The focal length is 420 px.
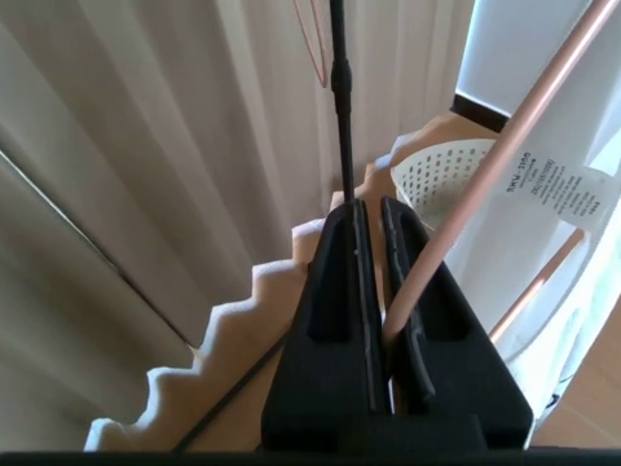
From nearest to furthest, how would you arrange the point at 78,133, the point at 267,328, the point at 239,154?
the point at 78,133
the point at 239,154
the point at 267,328

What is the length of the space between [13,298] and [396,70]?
945 mm

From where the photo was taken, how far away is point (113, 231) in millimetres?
795

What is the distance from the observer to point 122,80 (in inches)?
25.94

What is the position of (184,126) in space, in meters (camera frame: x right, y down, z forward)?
(-0.227, -0.194, 0.778)

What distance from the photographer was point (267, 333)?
1.215 meters

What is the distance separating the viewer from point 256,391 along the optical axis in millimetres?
1137

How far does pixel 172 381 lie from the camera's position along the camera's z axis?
3.848 ft

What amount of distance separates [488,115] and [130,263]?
1.123 meters

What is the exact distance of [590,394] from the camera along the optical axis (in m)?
0.975

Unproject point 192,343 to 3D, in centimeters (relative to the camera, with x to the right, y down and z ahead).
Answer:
(-32.3, 30.5, 117.9)

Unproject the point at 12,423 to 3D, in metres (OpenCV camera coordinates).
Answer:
(-0.602, 0.388, 0.888)

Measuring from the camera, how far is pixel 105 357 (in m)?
0.984

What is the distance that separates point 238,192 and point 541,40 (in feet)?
2.929

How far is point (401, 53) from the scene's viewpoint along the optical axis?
3.360 feet

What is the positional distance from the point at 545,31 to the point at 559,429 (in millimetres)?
1003

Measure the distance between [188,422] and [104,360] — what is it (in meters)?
0.281

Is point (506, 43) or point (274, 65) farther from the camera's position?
point (506, 43)

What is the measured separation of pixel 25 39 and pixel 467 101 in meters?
1.188

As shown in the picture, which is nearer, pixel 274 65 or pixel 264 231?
pixel 274 65

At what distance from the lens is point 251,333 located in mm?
1223

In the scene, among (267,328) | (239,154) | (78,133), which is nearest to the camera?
(78,133)

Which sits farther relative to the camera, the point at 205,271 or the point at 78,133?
the point at 205,271
